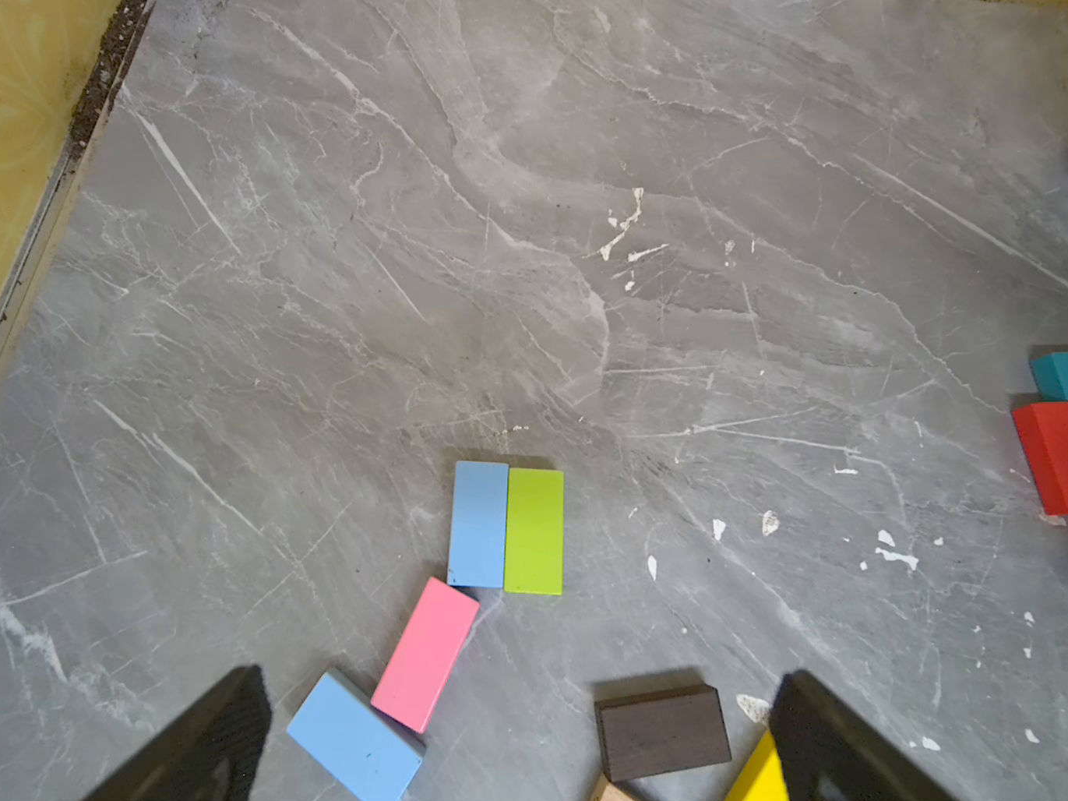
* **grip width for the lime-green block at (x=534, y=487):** 1.2 inches
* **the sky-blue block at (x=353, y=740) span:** 2.3 inches
